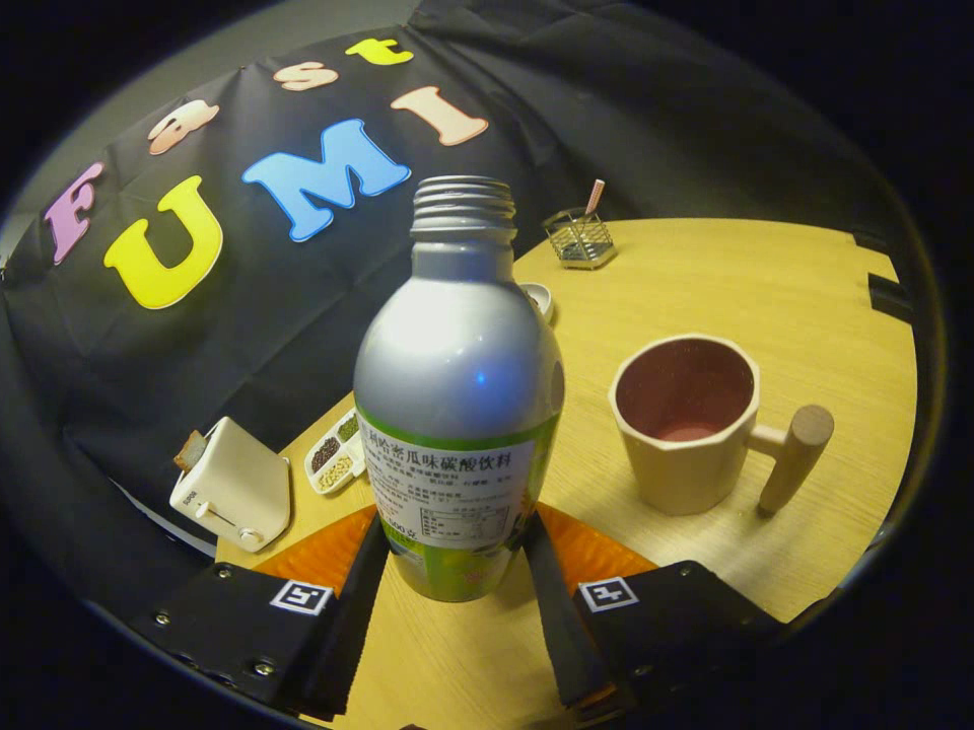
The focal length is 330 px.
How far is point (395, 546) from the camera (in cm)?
11.4
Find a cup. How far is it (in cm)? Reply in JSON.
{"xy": [691, 421], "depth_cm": 18.7}
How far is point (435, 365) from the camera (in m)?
0.073
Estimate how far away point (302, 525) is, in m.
0.346
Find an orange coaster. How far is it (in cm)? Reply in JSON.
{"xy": [600, 553], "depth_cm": 9.1}
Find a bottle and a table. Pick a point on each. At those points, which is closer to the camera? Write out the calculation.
Bottle: at (458, 355), depth ≈ 7.3 cm
Table: at (711, 284), depth ≈ 33.5 cm
Comparison: 7.3 < 33.5
Answer: bottle
